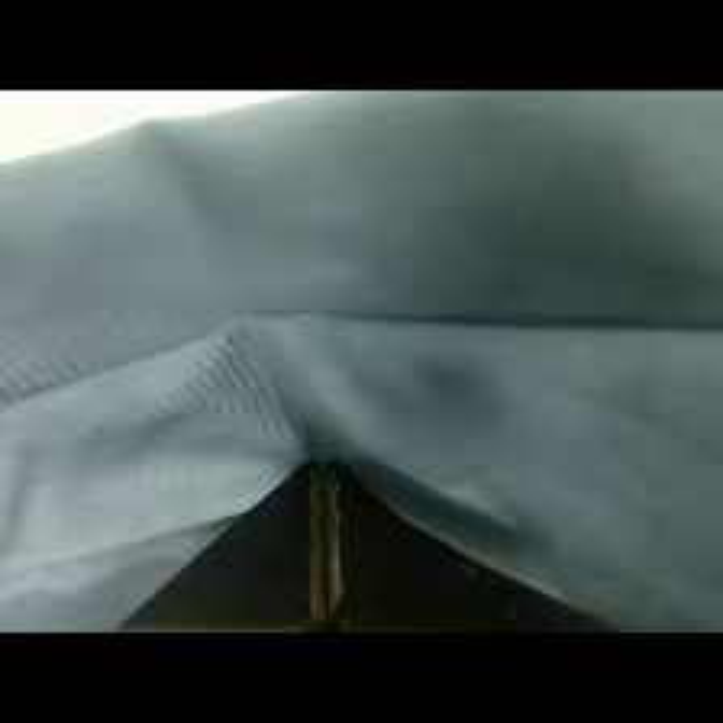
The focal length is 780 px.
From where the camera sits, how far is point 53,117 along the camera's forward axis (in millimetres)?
158
